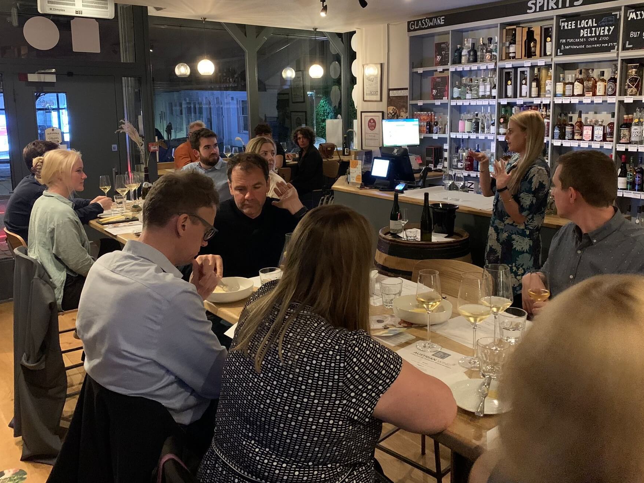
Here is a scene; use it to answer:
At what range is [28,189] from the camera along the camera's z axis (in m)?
4.48

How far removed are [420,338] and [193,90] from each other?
348 inches

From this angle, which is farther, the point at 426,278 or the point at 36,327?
the point at 36,327

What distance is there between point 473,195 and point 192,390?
374 centimetres

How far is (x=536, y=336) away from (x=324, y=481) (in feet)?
2.42

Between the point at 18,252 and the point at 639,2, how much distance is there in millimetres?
5617

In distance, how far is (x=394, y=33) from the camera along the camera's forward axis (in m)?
8.46

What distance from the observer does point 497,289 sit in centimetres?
188

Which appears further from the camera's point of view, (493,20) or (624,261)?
(493,20)

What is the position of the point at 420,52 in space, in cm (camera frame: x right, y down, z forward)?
(142, -272, 822)

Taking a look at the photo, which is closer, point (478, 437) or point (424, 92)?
point (478, 437)

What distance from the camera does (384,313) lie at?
233cm

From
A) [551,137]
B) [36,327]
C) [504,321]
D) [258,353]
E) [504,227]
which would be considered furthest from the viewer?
[551,137]

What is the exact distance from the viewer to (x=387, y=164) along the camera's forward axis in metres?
5.65

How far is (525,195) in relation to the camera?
3749 millimetres

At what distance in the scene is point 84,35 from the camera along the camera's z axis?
248 inches

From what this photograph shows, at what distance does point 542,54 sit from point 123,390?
6191 millimetres

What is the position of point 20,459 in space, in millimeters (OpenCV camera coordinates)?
(-1630, 1177, 3123)

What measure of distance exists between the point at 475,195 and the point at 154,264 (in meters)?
3.71

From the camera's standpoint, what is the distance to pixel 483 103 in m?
7.07

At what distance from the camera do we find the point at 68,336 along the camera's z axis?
483 cm

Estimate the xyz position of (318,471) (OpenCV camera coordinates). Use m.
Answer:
(-0.01, 0.55, 1.36)

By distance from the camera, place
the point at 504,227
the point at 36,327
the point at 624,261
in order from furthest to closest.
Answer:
the point at 504,227 > the point at 36,327 > the point at 624,261
